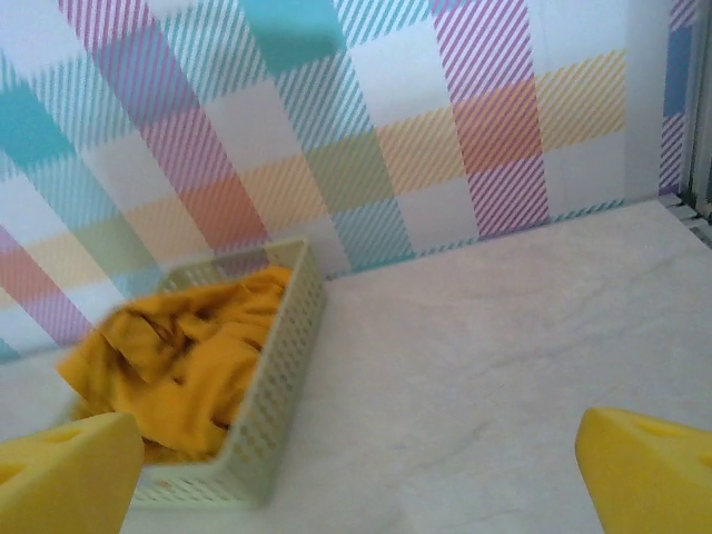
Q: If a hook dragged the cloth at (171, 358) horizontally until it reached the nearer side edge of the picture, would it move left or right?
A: Left.
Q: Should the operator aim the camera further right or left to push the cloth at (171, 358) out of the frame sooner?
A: Right.
